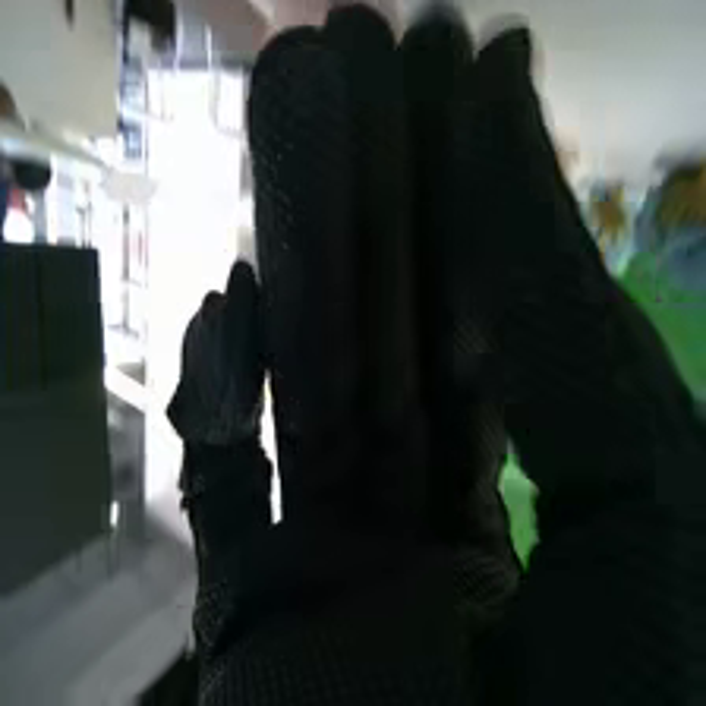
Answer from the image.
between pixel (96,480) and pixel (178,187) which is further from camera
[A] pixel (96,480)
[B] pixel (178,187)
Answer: B
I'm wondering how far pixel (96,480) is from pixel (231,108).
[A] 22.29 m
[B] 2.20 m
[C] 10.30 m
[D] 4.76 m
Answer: B
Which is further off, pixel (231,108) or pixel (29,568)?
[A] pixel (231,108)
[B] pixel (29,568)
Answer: A
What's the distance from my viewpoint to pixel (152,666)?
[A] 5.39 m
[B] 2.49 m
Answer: B
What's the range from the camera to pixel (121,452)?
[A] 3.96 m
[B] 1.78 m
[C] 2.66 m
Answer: A
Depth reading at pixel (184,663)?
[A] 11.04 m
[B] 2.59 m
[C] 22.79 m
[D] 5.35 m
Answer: B
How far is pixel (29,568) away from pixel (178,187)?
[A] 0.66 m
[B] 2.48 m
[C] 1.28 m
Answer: B
